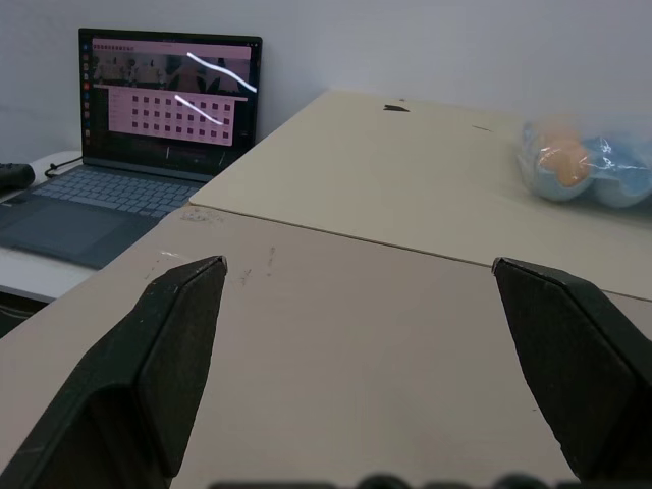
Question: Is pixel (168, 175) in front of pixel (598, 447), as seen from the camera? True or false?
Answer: false

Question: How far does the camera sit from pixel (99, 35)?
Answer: 660 millimeters

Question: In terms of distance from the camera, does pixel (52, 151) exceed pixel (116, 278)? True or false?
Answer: true

